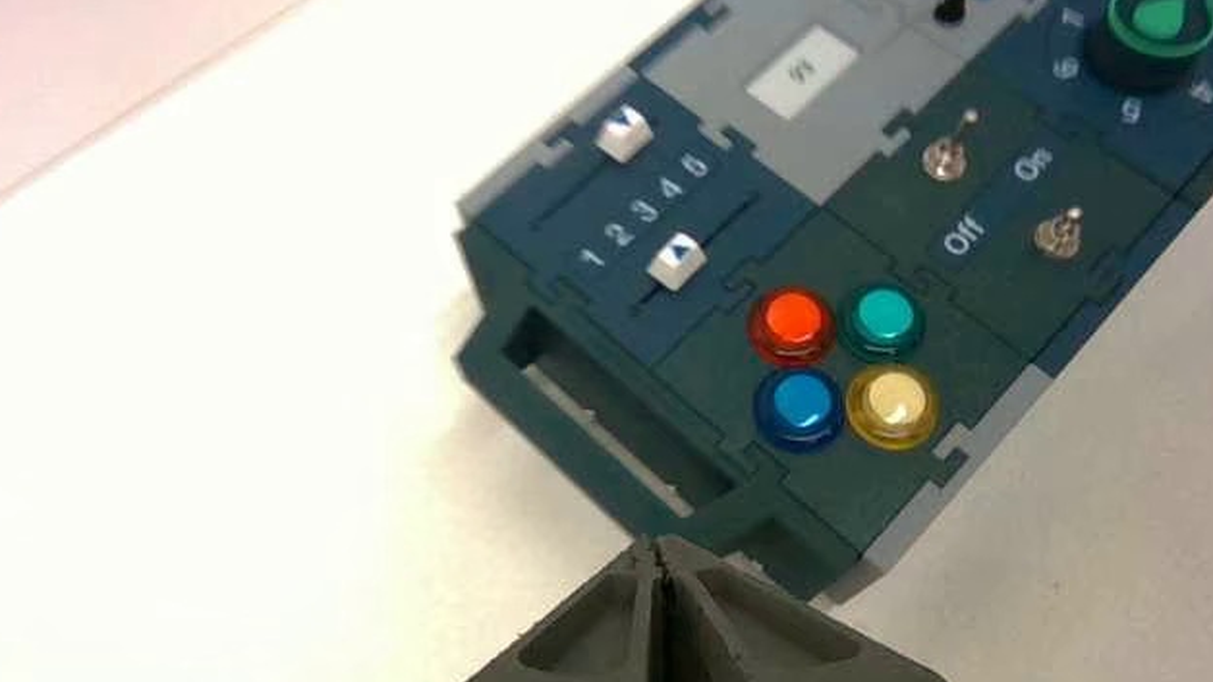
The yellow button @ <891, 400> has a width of 3 cm.
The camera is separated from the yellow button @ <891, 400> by 30 cm.
